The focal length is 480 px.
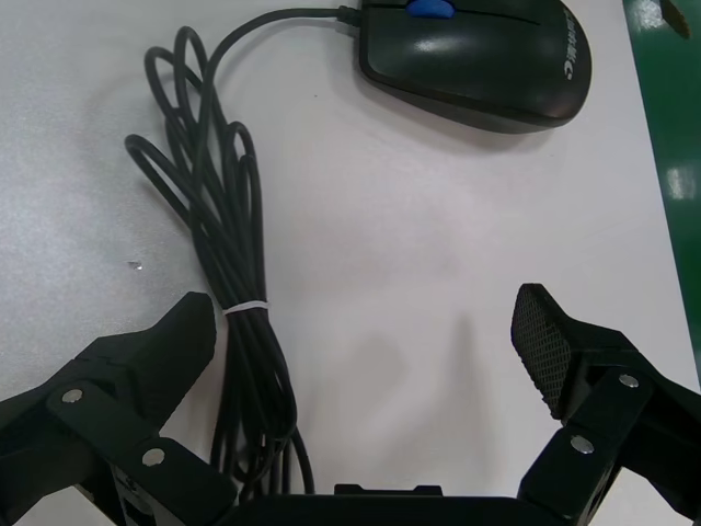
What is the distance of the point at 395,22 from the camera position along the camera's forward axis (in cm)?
18.1

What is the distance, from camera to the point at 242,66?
0.171 meters

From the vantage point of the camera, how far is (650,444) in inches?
3.86

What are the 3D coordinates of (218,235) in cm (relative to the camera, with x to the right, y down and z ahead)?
(-4.2, -0.9, 15.2)

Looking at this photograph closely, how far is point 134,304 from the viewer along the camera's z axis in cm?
14.9

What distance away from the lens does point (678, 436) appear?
0.094 metres

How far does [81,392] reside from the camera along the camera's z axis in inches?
3.57

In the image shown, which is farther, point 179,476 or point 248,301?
point 248,301

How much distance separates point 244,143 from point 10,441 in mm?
113

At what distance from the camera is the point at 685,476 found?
0.095 meters

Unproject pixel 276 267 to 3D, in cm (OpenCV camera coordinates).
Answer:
(-2.6, 0.2, 16.8)

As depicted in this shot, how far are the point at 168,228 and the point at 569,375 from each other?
0.126 meters

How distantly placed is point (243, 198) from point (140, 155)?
0.035 m

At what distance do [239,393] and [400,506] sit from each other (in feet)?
0.305

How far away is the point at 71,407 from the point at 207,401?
7.0cm

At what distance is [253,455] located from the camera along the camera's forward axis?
0.148 meters

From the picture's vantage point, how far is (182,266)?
6.15 inches

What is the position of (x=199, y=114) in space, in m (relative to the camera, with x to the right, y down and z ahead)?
(-0.050, -0.049, 0.158)
